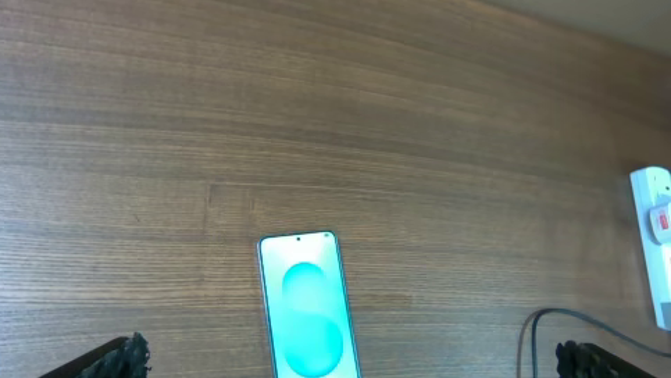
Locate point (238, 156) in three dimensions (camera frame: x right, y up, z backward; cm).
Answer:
(-8.5, 2.8, -40.3)

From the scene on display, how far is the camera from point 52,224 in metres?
0.34

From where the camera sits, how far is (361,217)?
425mm

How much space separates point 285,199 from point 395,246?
0.11 metres

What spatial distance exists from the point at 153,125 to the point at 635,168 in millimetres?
592

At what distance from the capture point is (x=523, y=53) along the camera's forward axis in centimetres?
57.2

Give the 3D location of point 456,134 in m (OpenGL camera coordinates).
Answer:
(0.134, 0.061, -0.495)

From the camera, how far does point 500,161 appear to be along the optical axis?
1.658ft

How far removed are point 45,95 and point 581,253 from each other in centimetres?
55.4

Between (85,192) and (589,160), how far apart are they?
556mm

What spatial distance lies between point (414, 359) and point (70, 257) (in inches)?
11.52

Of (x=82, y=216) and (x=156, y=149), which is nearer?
(x=82, y=216)

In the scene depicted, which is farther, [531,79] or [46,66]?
[531,79]

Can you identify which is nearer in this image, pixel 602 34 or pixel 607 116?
pixel 607 116

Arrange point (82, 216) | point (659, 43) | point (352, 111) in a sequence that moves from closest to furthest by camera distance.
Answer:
point (82, 216) → point (352, 111) → point (659, 43)

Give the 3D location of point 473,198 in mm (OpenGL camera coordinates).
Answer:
(148, -10, -476)

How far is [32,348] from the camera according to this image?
31.3cm

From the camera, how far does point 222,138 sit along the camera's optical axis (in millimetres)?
404

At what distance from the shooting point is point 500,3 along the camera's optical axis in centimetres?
58.2

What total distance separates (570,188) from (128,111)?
1.585 feet

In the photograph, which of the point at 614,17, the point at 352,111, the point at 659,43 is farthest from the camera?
the point at 659,43

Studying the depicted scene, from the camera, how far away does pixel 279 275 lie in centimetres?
37.6

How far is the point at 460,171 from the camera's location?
48.1cm
